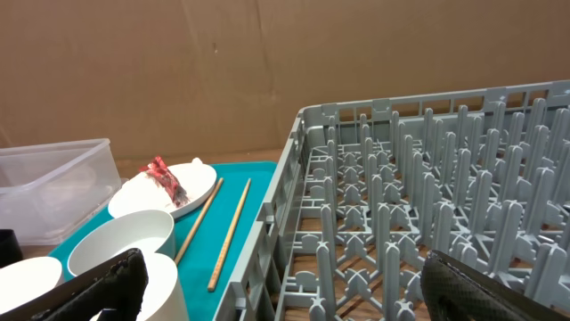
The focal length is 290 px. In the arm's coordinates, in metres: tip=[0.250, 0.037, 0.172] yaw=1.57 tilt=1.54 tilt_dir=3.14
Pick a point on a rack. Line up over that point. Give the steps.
Rack: at (427, 205)
Going straight down, the gripper lands: below the image
Gap right in the image ≈ 0.138 m
Gap up in the image ≈ 0.184 m
Image right, in the arm's axes = (cos(yaw), sin(yaw)) = (cos(1.57), sin(1.57)) = (0.001, 1.000)
Image up, in the arm's axes = (-sin(yaw), cos(yaw)) = (-1.000, 0.001)
Move = gap right * image right + gap up * image up = 0.138 * (0.001, 1.000) + 0.184 * (-1.000, 0.001) = (-0.184, 0.138) m
Goal = tip + move = (0.250, 0.037) + (-0.184, 0.138) = (0.066, 0.175) m
Length of the move = sqrt((-0.184)^2 + 0.138^2) = 0.230 m
Lined up before the move (within 0.02 m)? 0.230 >= 0.02, so no
